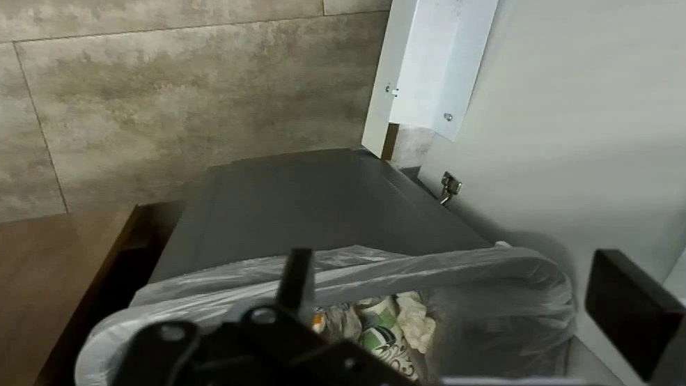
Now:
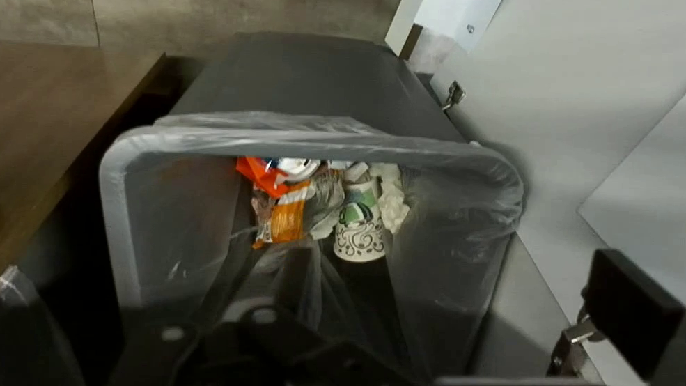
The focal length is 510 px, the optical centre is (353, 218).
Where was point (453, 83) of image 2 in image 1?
[445, 174]
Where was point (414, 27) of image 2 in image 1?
[390, 126]
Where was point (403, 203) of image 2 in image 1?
[426, 316]
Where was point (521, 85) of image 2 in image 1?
[526, 166]
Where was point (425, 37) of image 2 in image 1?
[402, 133]
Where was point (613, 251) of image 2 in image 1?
on the gripper
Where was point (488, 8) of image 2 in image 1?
[462, 93]
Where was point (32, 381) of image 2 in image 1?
out of view
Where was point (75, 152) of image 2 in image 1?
[46, 349]
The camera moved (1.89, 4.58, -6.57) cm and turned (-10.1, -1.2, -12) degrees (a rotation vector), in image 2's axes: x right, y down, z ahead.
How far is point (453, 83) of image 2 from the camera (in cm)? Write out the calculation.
Match in image 1: (445, 174)
Lens distortion: small
Corrected for the turn = (445, 174) rotated by (10.1, 1.2, 12) degrees = (476, 104)
Disparity in x = 476 − 453 = 23 px
Pixels from centre = 476 − 353 = 123 px
Depth = (focal length × move right − pixels from centre × move ahead) / disparity = (510 × 1.89 − 123 × (-6.57)) / 23 = (963.9 − (-808.11)) / 23 = 1772.01 / 23 = 77.0 cm
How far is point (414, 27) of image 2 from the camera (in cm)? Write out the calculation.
Match in image 1: (390, 126)
Lens distortion: small
Corrected for the turn = (390, 126) rotated by (10.1, 1.2, 12) degrees = (432, 41)
Disparity in x = 432 − 414 = 18 px
Pixels from centre = 432 − 353 = 79 px
Depth = (focal length × move right − pixels from centre × move ahead) / disparity = (510 × 1.89 − 79 × (-6.57)) / 18 = (963.9 − (-519.03)) / 18 = 1482.93 / 18 = 82.4 cm
